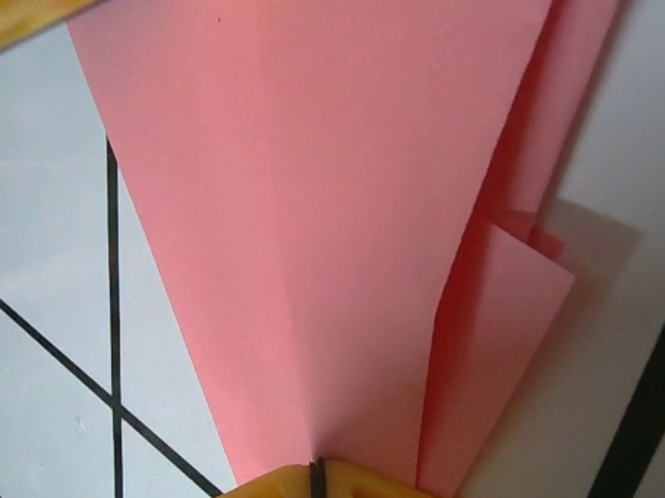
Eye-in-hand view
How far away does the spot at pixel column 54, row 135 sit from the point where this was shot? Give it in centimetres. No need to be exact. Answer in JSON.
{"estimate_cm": 13}
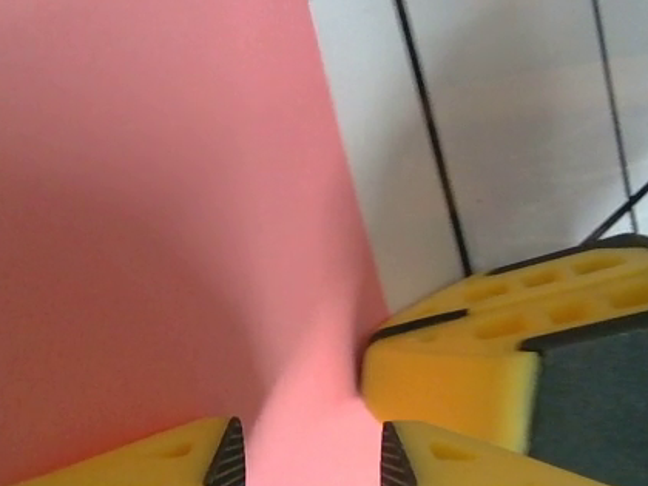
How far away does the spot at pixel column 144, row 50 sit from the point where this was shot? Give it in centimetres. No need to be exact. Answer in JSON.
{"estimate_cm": 10}
